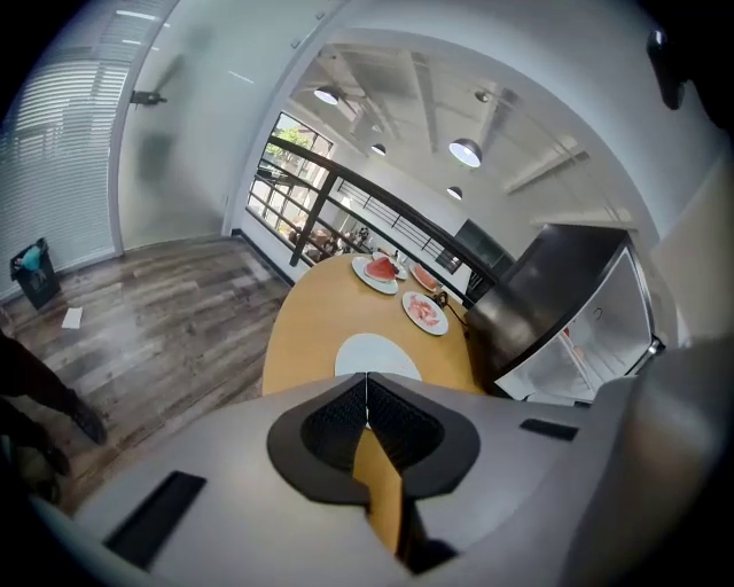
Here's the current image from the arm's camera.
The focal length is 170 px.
> Need depth of the spot at [236, 149] from the camera. Use a full sentence.
Measured from the camera, the spot at [236, 149] is 0.89 meters away.
> Give me the range from the camera to the spot at [258, 266]. Use a full sentence.
The z-distance from the camera to the spot at [258, 266] is 1.29 meters.
> depth of the spot at [496, 189]
Use a full sentence.
The spot at [496, 189] lies at roughly 3.42 meters from the camera.
> I'm trying to figure out how much farther back the spot at [302, 234] is than the spot at [268, 406]. Any idea? Use a full sentence.
The difference in camera distance, the spot at [302, 234] minus the spot at [268, 406], is 1.21 meters.
> Please estimate how far the spot at [317, 391] lies from the spot at [258, 266]. Use a full sentence.
Measured in 3D, the distance from the spot at [317, 391] to the spot at [258, 266] is 1.50 meters.
